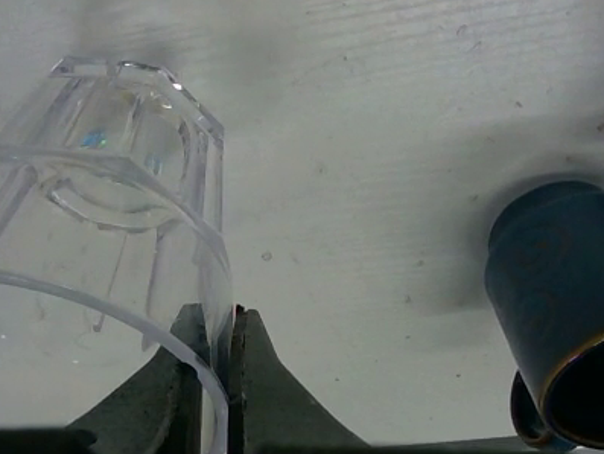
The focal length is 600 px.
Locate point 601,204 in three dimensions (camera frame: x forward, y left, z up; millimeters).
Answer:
(212, -103, 8)

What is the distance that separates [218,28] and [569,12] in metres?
0.112

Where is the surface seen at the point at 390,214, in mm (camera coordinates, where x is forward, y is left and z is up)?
(241, -35, 5)

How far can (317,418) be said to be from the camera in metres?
0.077

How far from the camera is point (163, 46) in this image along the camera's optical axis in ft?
0.640

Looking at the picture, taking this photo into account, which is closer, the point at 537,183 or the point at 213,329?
the point at 213,329

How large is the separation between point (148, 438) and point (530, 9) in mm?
182

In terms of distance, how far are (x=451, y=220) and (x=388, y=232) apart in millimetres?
25

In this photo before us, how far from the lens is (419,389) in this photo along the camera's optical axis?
1.006 ft

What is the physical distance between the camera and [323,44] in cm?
19.8

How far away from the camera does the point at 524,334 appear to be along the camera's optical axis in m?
0.199

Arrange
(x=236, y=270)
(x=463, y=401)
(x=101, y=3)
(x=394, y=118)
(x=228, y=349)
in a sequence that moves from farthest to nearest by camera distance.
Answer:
(x=463, y=401)
(x=236, y=270)
(x=394, y=118)
(x=101, y=3)
(x=228, y=349)

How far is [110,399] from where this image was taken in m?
0.084

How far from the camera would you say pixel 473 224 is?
245mm

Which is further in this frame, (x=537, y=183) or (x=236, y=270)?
(x=236, y=270)

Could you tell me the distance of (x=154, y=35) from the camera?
19.3cm

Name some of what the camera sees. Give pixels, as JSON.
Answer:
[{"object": "tilted clear glass", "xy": [44, 252]}]

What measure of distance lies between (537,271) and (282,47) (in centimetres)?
11.2
